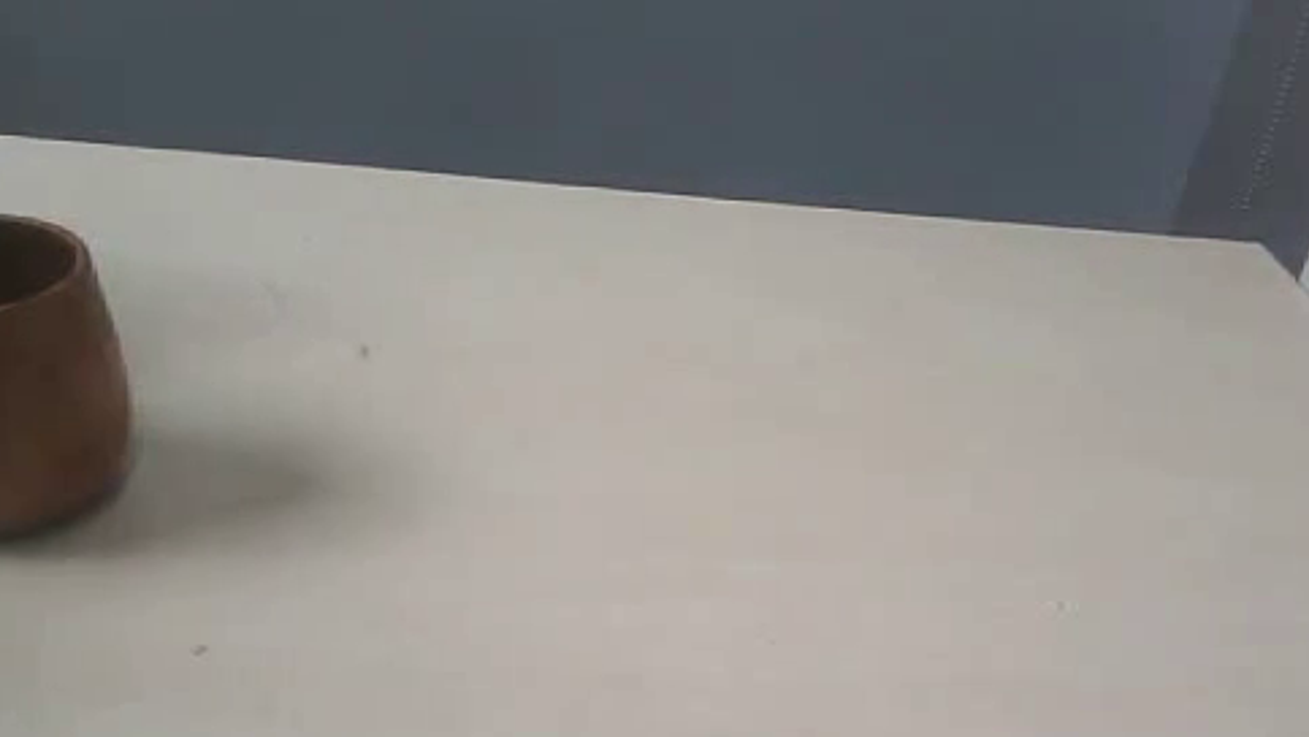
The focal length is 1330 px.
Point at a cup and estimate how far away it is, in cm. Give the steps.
Location: (20, 396)
Edges: (18, 218), (18, 532)
Apparent size = 532 - 218 = 314 px
Physical size ≈ 9.3 cm
Distance from the camera = focal length · physical size / apparent size = 1330 · 9.3 / 314 = 39.4 cm
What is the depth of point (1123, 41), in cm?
89.9
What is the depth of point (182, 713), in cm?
34.9
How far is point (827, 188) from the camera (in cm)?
93.2
